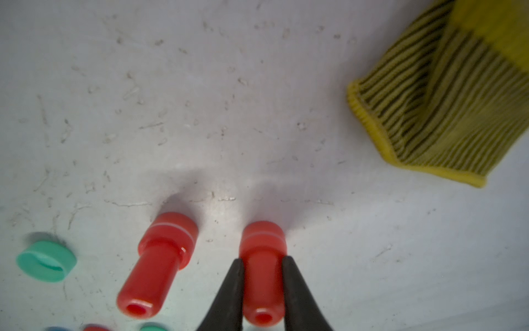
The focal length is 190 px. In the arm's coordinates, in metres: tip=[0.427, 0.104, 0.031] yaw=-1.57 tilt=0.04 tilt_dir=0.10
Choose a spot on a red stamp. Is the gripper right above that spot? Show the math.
Red stamp: at (262, 283)
Where the gripper would land: (262, 267)
Error right in the picture ≈ 0.000 m
Error up in the picture ≈ 0.009 m, ignoring height (the point only appears below the landing spot because of the viewpoint)
Picture right, in the arm's axes = (cos(yaw), sin(yaw)) = (cos(-1.57), sin(-1.57)) = (0.001, -1.000)
Picture up, in the arm's axes = (-sin(yaw), cos(yaw)) = (1.000, 0.001)
Move = error right × picture right + error up × picture up = 0.000 × (0.001, -1.000) + 0.009 × (1.000, 0.001) = (0.009, 0.000) m
Goal = tip + move = (0.427, 0.104) + (0.009, 0.000) = (0.436, 0.104) m
Distance to move = √(0.009² + 0.000²) = 0.009 m
Lined up (within 0.02 m)? 0.009 < 0.02, so yes
